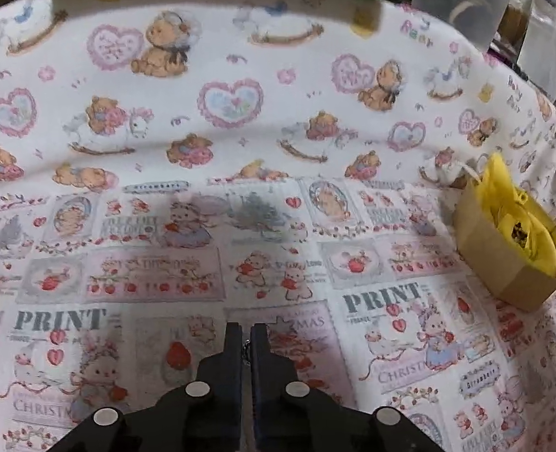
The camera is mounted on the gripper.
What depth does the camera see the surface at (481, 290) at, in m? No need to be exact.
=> 0.18
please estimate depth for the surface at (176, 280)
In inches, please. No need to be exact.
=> 6
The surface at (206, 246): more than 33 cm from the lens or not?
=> No
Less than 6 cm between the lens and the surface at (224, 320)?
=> No
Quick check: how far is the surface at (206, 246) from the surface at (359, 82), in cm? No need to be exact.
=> 14
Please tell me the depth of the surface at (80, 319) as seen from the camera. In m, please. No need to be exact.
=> 0.11
